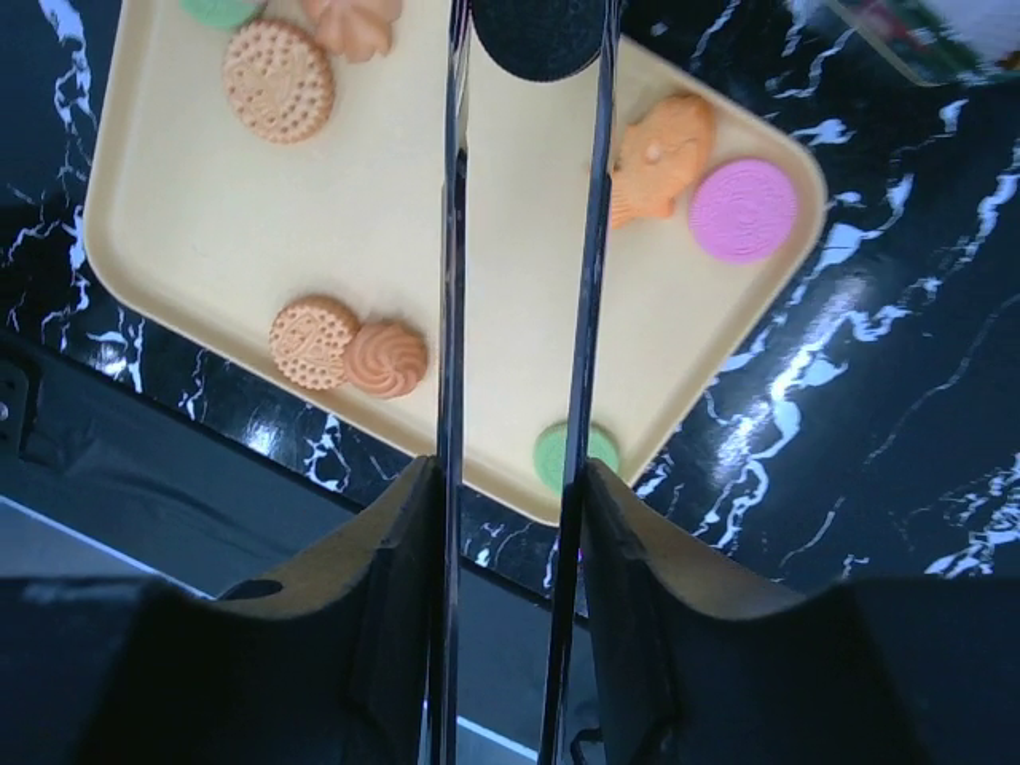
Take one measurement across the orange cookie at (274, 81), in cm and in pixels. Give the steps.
Real size ~ 4.9 cm
Edge pixels: (223, 81), (333, 81)
Size in pixels = 333 - 223 = 110 px
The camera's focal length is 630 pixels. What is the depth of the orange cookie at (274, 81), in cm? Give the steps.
Depth = focal length * real size / size in pixels = 630 * 4.9 / 110 = 28.1 cm
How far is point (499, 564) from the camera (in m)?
0.379
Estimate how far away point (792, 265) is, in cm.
27.0
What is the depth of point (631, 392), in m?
0.316
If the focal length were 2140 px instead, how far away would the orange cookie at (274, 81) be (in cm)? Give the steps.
Depth = focal length * real size / size in pixels = 2140 * 4.9 / 110 = 95.3 cm
